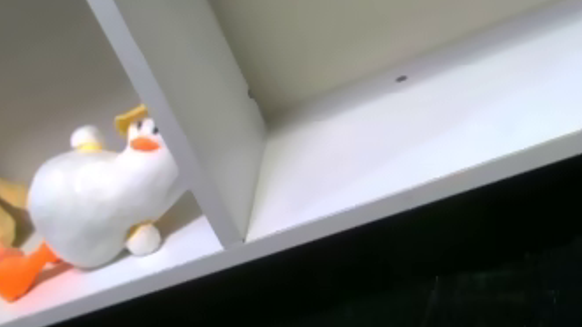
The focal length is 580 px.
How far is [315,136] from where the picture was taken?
16.43 inches

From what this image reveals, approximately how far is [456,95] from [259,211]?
14.6 centimetres

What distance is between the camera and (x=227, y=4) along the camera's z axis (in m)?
0.457

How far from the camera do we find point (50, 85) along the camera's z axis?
1.504ft

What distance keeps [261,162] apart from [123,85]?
13.5cm

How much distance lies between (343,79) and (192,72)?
0.172m

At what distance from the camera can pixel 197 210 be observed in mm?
373

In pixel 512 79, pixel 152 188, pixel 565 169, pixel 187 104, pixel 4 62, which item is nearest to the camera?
pixel 187 104

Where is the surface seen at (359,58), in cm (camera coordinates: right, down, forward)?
(5.3, -8.3, 47.8)

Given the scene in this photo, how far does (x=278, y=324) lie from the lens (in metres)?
0.386

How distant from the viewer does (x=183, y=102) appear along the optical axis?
310mm

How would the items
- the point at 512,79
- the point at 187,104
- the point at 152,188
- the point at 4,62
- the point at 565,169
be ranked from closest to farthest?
the point at 187,104 → the point at 152,188 → the point at 512,79 → the point at 565,169 → the point at 4,62

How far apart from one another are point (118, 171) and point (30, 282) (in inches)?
4.58

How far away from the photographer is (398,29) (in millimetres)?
467

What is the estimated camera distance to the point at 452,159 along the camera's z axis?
1.020ft

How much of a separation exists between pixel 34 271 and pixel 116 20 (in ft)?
0.675

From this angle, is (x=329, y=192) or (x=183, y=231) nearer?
(x=329, y=192)

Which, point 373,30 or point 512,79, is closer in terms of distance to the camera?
point 512,79

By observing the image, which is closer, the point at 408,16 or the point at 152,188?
the point at 152,188

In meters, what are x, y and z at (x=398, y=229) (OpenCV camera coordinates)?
(0.078, 0.050, 0.432)

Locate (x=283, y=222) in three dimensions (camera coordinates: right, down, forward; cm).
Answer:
(-0.5, 3.3, 32.2)

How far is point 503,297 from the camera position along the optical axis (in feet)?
1.087
